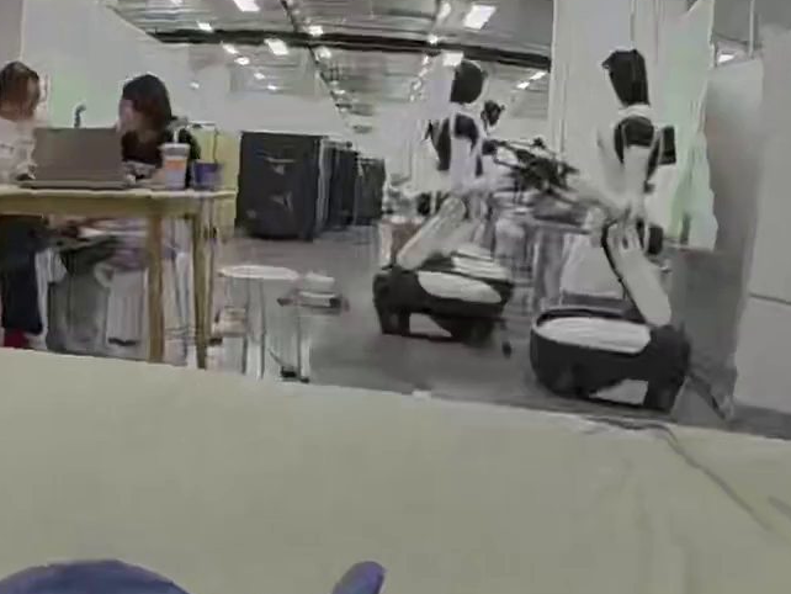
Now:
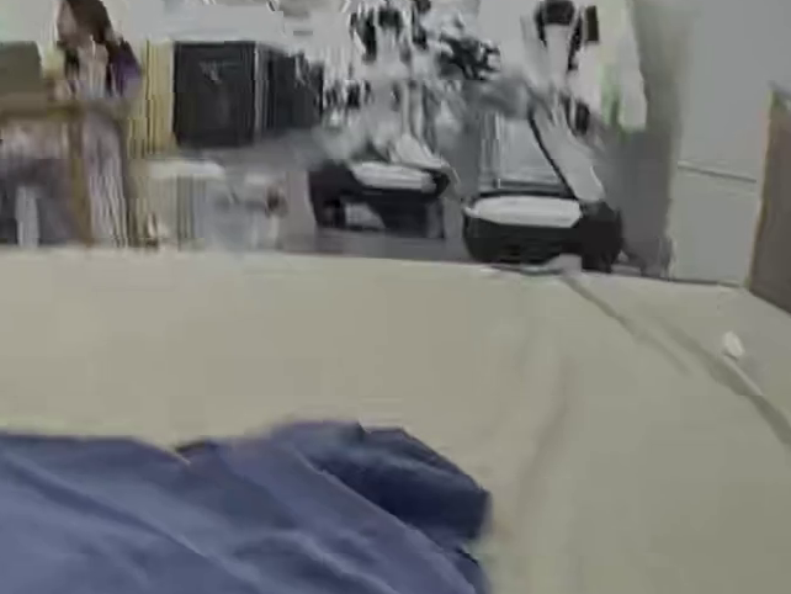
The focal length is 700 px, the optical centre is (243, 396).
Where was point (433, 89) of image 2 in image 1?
[501, 200]
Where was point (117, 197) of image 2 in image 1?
[188, 292]
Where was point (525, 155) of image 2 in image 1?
[595, 275]
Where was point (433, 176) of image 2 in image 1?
[497, 287]
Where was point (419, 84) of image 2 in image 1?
[488, 195]
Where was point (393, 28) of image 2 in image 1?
[468, 139]
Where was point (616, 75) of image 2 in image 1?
[688, 196]
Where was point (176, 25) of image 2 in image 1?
[243, 114]
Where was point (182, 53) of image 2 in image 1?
[249, 143]
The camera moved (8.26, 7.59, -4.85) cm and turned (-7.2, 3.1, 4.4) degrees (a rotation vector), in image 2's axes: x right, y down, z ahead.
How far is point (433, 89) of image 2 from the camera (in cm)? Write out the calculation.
Same point in image 1: (501, 200)
Lens distortion: too large to triangulate
Depth by eye ~ 347.8 cm
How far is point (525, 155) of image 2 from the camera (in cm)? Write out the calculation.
Same point in image 1: (595, 275)
Lens distortion: too large to triangulate
Depth by eye ~ 346.0 cm
